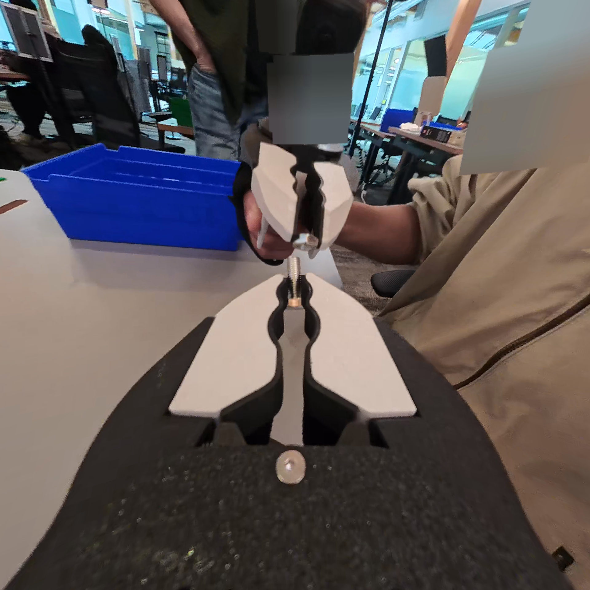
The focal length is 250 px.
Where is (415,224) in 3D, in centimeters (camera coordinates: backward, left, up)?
(-41.4, -20.1, 11.8)

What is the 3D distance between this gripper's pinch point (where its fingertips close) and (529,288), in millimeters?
254

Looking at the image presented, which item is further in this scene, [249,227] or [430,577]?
[249,227]

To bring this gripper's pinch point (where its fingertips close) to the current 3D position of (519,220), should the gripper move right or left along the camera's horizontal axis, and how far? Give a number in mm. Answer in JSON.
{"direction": "right", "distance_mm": 245}

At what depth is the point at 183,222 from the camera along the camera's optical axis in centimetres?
39.0

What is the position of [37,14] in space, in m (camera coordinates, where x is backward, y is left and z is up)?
(-1.994, 2.078, 2.256)

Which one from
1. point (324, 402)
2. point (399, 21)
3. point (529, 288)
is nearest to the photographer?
point (324, 402)

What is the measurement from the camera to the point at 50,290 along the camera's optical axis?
11.98 inches

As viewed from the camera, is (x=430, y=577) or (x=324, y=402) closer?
(x=430, y=577)

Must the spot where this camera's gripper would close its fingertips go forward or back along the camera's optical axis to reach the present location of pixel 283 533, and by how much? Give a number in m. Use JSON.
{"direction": "back", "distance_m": 0.102}

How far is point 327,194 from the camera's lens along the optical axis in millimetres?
157

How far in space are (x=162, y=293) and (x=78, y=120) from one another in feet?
12.45

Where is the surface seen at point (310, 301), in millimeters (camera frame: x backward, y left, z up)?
(-104, -6, -3)

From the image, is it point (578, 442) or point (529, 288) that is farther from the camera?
point (529, 288)

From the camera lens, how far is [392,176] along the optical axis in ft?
12.91

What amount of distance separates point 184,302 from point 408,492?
12.76 inches

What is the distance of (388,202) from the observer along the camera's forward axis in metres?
2.95

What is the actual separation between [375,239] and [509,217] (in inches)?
6.54

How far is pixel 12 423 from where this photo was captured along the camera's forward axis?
0.19m

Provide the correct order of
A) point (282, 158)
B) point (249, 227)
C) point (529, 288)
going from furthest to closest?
1. point (529, 288)
2. point (249, 227)
3. point (282, 158)

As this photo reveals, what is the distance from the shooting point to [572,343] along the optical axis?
0.21m

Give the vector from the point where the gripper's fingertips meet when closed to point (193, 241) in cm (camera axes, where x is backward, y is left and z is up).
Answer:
(-27.2, 17.0, 8.1)

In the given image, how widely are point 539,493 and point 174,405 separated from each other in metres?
0.30

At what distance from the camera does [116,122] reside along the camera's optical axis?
5.848 ft

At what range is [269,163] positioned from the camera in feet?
0.53

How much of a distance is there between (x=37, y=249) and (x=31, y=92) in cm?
373.3

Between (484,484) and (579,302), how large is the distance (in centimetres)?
26.9
